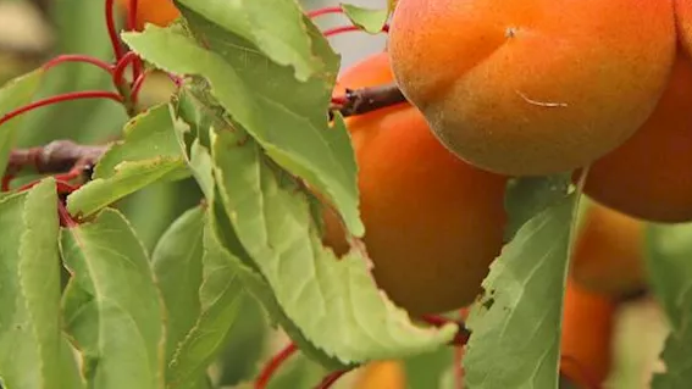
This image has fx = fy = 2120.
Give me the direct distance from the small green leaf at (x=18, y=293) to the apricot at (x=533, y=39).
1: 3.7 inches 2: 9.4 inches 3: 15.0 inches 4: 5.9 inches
1: 3.7 inches
